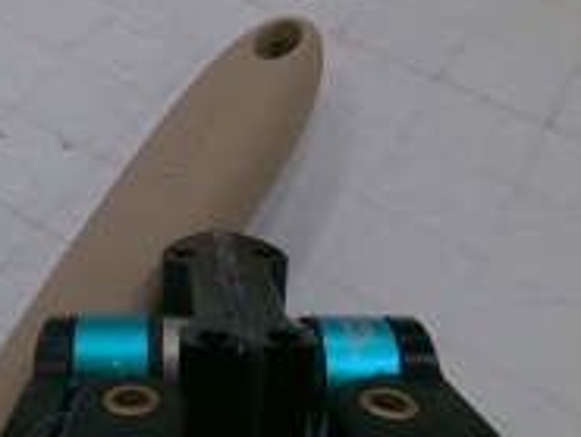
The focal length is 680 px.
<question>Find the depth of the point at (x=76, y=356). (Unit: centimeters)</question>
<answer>About 7.3 centimeters.</answer>
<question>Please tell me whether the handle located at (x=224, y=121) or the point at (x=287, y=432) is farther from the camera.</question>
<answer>The handle located at (x=224, y=121).</answer>
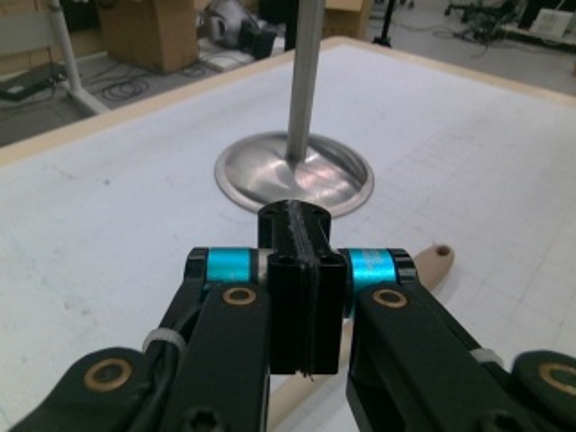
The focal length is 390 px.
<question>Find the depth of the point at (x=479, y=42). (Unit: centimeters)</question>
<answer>About 312.0 centimeters.</answer>
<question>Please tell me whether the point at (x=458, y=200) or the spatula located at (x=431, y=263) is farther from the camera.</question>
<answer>The point at (x=458, y=200).</answer>
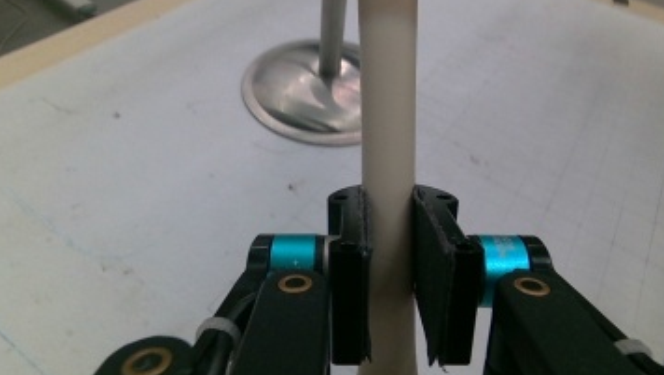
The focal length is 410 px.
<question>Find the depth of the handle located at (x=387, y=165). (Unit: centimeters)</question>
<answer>About 9.0 centimeters.</answer>
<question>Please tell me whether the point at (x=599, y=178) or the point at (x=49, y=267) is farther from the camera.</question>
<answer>The point at (x=599, y=178).</answer>
